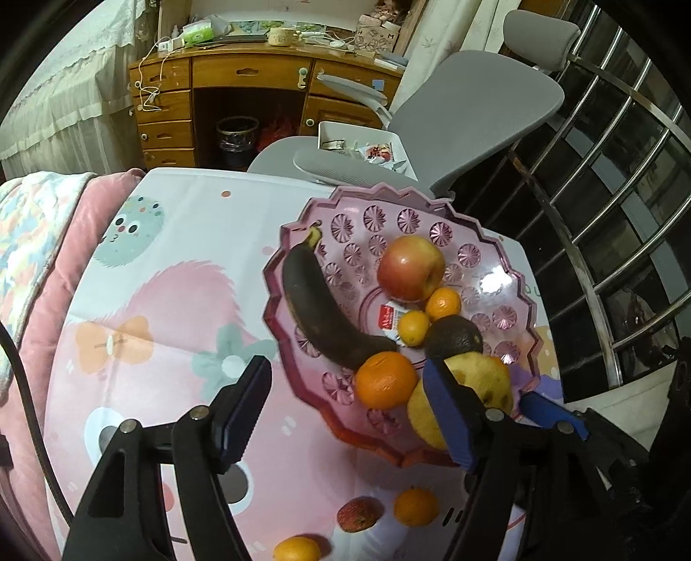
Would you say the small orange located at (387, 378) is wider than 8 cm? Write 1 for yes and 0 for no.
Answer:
0
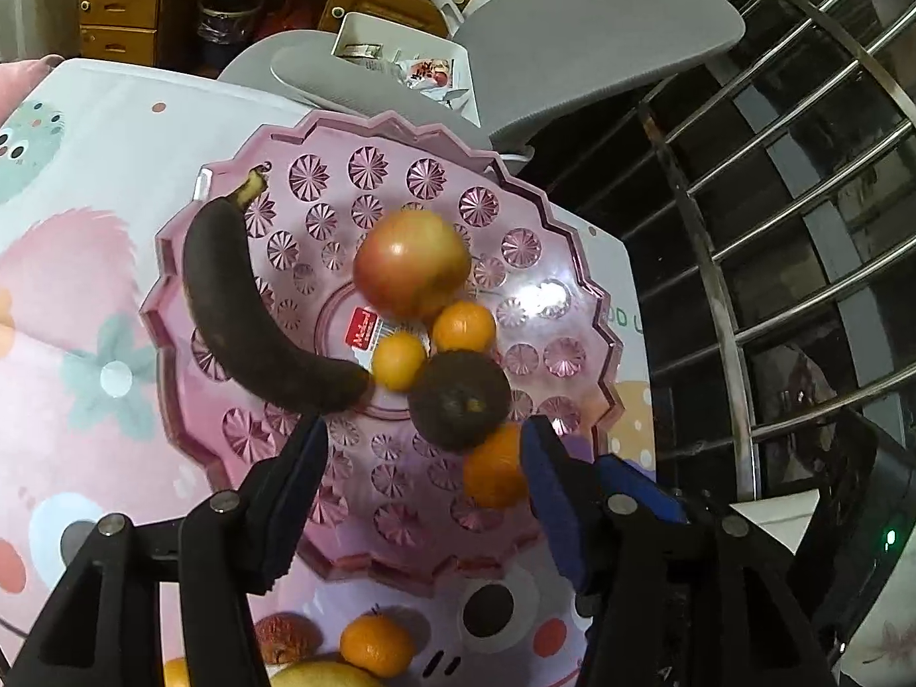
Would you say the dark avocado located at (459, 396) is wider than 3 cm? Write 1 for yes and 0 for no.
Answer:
1
